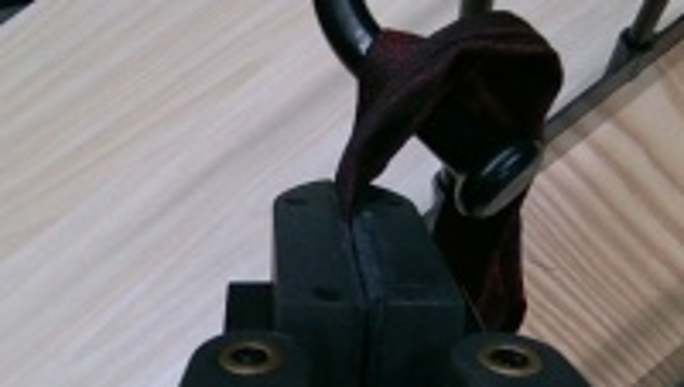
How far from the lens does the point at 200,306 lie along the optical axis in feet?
0.964

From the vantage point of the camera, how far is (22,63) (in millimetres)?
359

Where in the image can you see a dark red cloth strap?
[470,94]

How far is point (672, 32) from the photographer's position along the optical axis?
29.6 centimetres

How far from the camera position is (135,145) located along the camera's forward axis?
33.1 centimetres

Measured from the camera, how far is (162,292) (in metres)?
0.298

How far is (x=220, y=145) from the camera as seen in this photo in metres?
0.326

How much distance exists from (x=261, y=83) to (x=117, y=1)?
0.309 ft

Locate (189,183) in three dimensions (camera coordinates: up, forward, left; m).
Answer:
(0.004, 0.319, 0.067)

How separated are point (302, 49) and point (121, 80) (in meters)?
0.087

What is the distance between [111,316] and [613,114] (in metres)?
0.216

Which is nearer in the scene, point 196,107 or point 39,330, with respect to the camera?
point 39,330

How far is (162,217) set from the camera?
31.3 cm

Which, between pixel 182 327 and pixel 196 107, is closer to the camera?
pixel 182 327

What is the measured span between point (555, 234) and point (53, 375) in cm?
20.4

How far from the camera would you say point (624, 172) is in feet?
0.947

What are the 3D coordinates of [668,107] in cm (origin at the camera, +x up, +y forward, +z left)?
(3.2, 29.8, -12.5)

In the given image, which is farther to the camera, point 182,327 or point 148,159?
point 148,159
